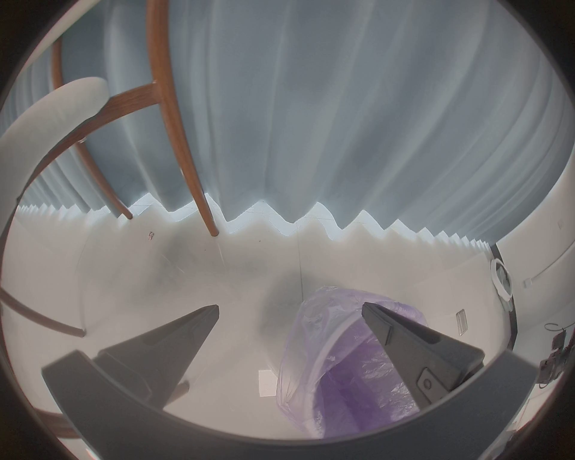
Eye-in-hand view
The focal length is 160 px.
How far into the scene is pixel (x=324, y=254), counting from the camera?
50.4 cm, roughly.
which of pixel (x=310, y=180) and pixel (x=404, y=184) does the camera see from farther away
Pixel (x=404, y=184) is deeper.
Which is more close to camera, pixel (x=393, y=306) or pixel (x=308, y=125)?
Pixel (x=393, y=306) is the nearer one.
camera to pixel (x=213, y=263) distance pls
Pixel (x=213, y=263) sits about 40.8 cm away.
